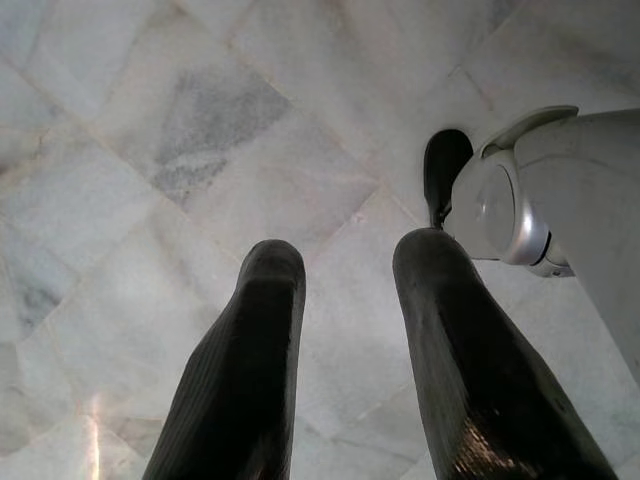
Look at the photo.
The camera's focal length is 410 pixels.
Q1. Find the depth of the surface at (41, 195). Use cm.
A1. It's about 68.8 centimetres away.

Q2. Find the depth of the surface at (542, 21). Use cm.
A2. It's about 53.6 centimetres away.

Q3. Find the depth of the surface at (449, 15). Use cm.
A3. It's about 54.9 centimetres away.

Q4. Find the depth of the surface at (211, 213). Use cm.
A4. It's about 65.3 centimetres away.

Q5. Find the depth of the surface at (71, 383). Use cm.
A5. It's about 76.0 centimetres away.

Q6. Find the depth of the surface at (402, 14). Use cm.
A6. It's about 55.7 centimetres away.

